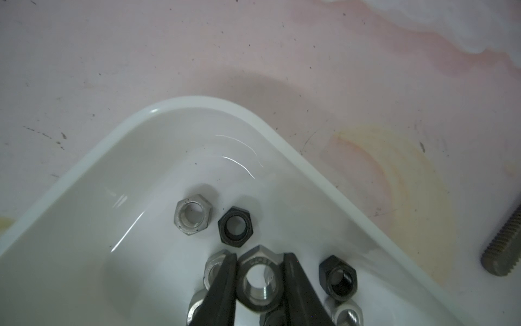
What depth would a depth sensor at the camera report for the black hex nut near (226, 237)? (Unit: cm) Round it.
13cm.
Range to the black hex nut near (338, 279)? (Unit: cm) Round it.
14cm.
